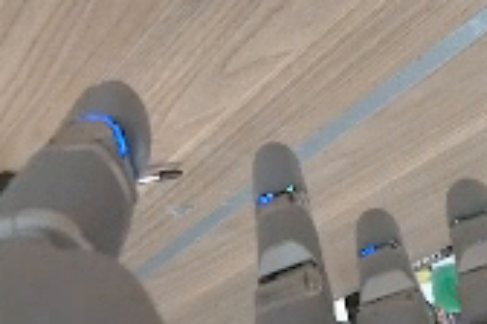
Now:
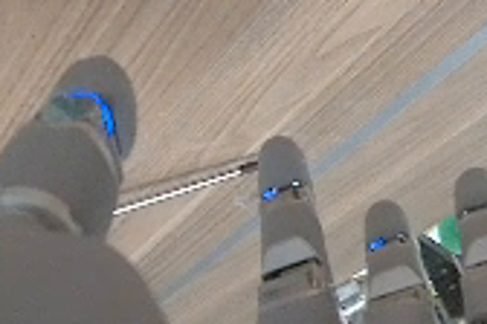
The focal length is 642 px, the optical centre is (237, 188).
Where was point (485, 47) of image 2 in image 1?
[410, 90]
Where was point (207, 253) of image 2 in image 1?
[147, 258]
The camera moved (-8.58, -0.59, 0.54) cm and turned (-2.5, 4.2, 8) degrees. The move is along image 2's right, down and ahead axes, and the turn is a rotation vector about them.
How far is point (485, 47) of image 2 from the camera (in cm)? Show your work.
Match in image 1: (410, 90)
Lens distortion: small, but non-square pixels can throw off triangulation
Depth ≈ 40.1 cm
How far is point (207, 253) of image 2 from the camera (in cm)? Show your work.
Match in image 1: (147, 258)
Lens distortion: small, but non-square pixels can throw off triangulation
Depth ≈ 54.6 cm
